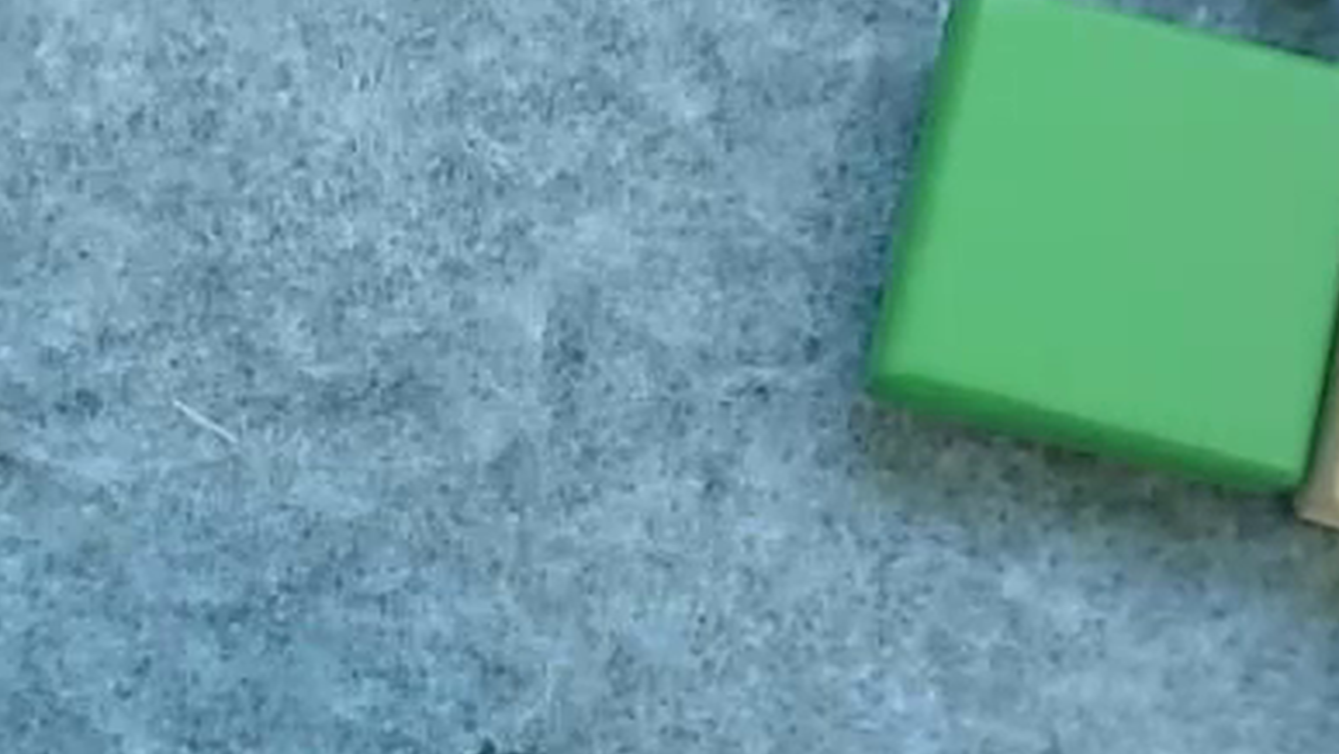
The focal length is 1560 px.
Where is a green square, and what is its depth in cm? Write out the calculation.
Position in the image: (1122, 233)
Endpoints: (1076, 446), (1176, 25)
Span in pixels = sqrt((1176 - 1076)^2 + (446 - 25)^2) = 433 px
Physical span: about 3.5 cm
Depth = focal length * physical span / span in pixels = 1560 * 3.5 / 433 = 12.6 cm
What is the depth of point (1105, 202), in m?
0.126
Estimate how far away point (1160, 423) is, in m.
0.125
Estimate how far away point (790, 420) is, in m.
0.134
